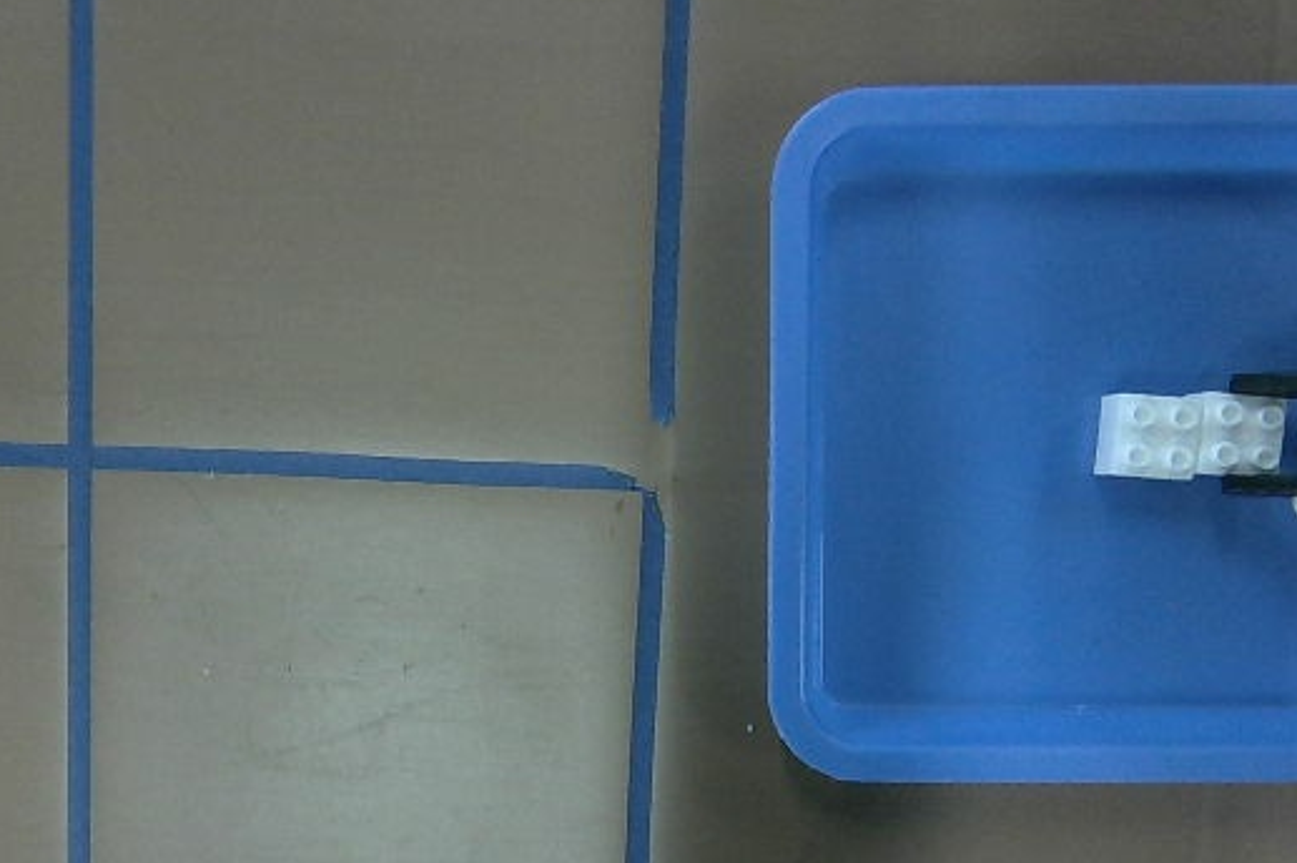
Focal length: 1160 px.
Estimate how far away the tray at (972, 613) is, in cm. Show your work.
True size ≈ 26.4 cm
Opposite edges: (1095, 89), (1095, 781)
Size in the image = 781 − 89 = 692 px
Distance from the camera = focal length × true size / size in the image = 1160 × 26.4 / 692 = 44.3 cm
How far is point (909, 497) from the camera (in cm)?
47.8
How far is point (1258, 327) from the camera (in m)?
0.469
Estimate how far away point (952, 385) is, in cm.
47.3
